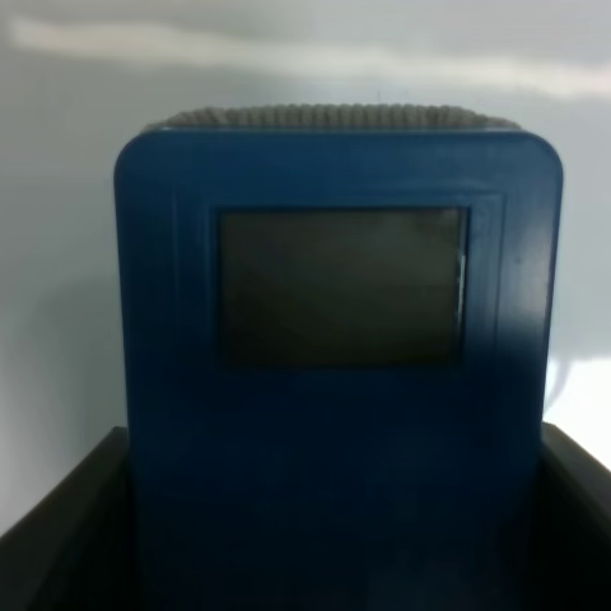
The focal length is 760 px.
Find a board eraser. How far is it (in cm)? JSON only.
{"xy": [339, 369], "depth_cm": 10.4}
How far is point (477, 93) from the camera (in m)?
0.18
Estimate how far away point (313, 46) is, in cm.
17.4
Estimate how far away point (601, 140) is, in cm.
17.8
